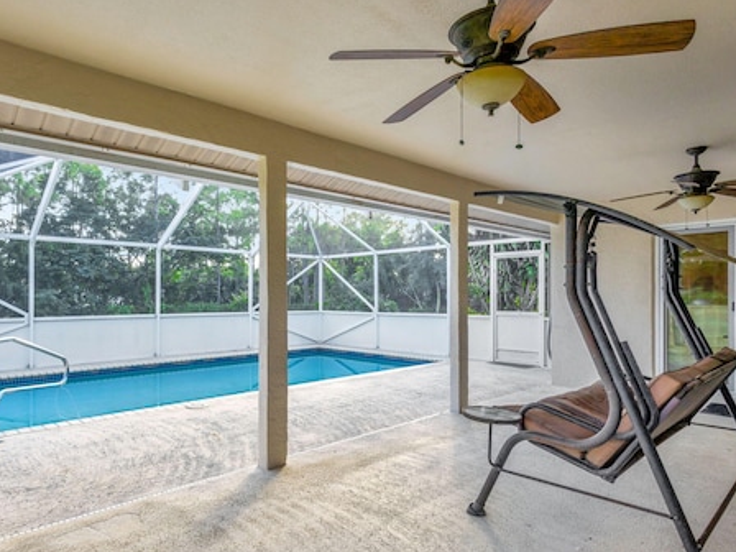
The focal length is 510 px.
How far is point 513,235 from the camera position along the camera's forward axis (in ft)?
27.8

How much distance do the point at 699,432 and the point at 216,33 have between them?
480cm

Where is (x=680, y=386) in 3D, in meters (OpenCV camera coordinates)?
(1.31, 0.47, 2.27)

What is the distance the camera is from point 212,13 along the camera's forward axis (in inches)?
85.7

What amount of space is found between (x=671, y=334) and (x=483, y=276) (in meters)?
3.84

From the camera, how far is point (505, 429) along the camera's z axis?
4.66 metres

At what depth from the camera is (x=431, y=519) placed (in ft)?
8.99

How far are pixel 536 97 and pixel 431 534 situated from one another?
7.06 feet

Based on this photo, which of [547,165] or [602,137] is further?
[547,165]

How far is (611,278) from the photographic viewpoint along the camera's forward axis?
6685 millimetres

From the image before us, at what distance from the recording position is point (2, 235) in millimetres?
7773

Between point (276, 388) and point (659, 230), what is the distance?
96.4 inches

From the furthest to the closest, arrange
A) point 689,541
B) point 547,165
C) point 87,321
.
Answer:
point 87,321
point 547,165
point 689,541

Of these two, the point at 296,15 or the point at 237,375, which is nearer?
the point at 296,15

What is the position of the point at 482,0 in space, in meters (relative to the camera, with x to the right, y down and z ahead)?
(0.46, -1.12, 2.17)

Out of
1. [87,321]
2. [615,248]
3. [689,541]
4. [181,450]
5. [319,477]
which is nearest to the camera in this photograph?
[689,541]

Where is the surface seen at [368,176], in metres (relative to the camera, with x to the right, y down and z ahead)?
(-0.01, -0.82, 4.29)

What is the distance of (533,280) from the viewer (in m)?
9.22

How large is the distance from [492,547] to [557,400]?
0.85 metres

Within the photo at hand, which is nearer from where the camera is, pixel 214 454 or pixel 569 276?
pixel 569 276

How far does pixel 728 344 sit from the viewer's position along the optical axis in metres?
6.07

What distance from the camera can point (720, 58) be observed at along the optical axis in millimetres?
2758

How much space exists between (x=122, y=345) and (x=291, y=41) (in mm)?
8141
